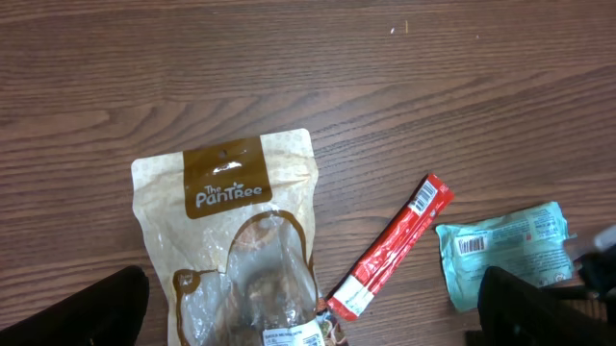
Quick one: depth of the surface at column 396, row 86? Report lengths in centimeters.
31.3 cm
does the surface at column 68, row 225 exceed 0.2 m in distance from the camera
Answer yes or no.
yes
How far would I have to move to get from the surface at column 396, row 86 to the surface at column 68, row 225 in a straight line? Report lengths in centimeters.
32.1 cm
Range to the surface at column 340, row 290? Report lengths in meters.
0.280 m
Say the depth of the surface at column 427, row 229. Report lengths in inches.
12.1 in
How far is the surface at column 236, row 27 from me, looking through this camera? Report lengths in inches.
11.6 in
